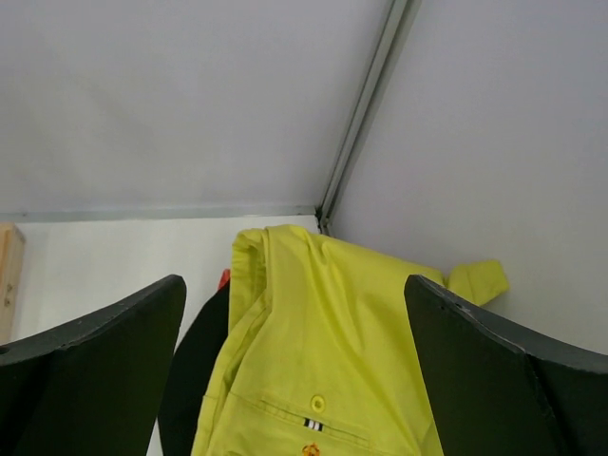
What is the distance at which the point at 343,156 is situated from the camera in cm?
68.0

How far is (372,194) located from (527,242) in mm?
316

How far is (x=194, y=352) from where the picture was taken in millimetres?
380

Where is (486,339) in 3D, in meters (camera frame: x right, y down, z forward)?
(0.042, 0.025, 0.085)

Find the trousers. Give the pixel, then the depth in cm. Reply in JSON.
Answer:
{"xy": [323, 351], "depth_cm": 38.2}

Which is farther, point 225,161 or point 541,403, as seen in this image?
point 225,161

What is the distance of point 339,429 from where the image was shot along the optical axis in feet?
1.158

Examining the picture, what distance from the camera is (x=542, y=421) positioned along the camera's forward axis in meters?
0.066

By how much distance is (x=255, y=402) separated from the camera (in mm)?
319

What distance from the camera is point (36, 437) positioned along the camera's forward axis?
0.066 meters

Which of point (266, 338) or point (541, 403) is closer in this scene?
point (541, 403)

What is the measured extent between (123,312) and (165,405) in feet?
1.067

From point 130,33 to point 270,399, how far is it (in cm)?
45.3

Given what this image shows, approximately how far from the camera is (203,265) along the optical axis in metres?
0.658

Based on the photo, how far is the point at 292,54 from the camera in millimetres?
518

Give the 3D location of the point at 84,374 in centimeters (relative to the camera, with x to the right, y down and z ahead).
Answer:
(-4.7, 3.1, 7.9)

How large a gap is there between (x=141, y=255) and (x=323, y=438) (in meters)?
0.456

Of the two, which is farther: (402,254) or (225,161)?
(225,161)
